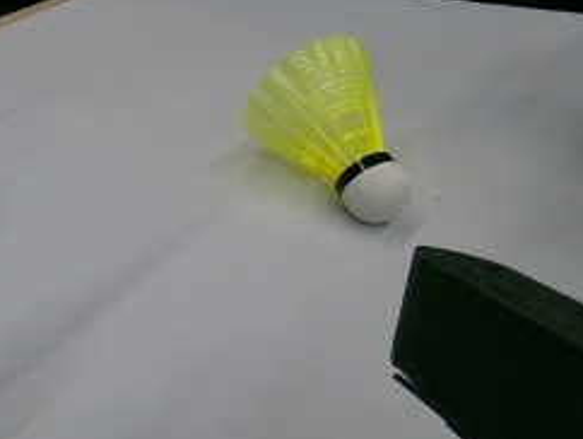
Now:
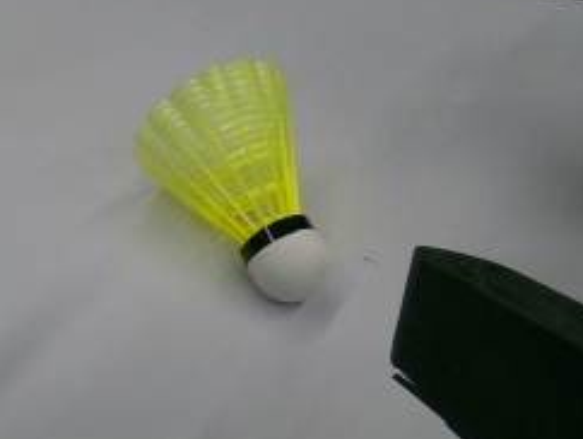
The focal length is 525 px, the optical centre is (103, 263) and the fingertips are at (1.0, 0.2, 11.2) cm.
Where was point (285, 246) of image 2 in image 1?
[375, 172]
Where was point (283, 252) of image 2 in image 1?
[374, 177]
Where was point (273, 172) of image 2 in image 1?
[363, 120]
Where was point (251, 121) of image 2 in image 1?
[346, 82]
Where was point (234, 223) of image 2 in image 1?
[331, 161]
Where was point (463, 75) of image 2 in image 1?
[513, 73]
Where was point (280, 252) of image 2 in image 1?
[372, 177]
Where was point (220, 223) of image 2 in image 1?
[318, 163]
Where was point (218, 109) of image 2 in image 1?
[320, 73]
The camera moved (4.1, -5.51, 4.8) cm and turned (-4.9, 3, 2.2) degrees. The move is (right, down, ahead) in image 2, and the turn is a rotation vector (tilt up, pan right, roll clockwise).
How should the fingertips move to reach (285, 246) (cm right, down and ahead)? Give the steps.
Match in image 1: (375, 172)
Lens distortion: small
With the camera's turn undone = (375, 172) rotated by (4.9, -3, -2.2) degrees = (341, 118)
Shift in y = 118 - 246 = -128 px
Pixels from centre = 118 - 263 = -145 px
Depth = (focal length * move down - pixels from centre * move ahead) / shift = (525 * (-5.51) - (-145) * 4.8) / (-128) = (-2892.75 - (-696)) / (-128) = -2196.75 / (-128) = 17.2 cm
Right of the camera = (x - centre x) * depth / focal length = (285 - 103) * 17.2 / 525 = 6.0 cm
Down from the camera = (y - centre y) * depth / focal length = (246 - 263) * 17.2 / 525 = -0.6 cm
From the fingertips = (right, down, depth) - fingertips = (6.0, -0.6, 17.2) - (1.0, 0.2, 11.2) = (5.0, -0.8, 6.0) cm
Would the fingertips close on that exact spot? no
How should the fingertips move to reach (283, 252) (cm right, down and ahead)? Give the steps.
Match in image 1: (374, 177)
Lens distortion: small
With the camera's turn undone = (374, 177) rotated by (4.9, -3, -2.2) degrees = (340, 123)
Shift in y = 123 - 252 = -129 px
Pixels from centre = 123 - 263 = -140 px
Depth = (focal length * move down - pixels from centre * move ahead) / shift = (525 * (-5.51) - (-140) * 4.8) / (-129) = (-2892.75 - (-672)) / (-129) = -2220.75 / (-129) = 17.2 cm
Right of the camera = (x - centre x) * depth / focal length = (283 - 103) * 17.2 / 525 = 5.9 cm
Down from the camera = (y - centre y) * depth / focal length = (252 - 263) * 17.2 / 525 = -0.4 cm
From the fingertips = (right, down, depth) - fingertips = (5.9, -0.4, 17.2) - (1.0, 0.2, 11.2) = (4.9, -0.6, 6.0) cm
Would the fingertips close on that exact spot? no
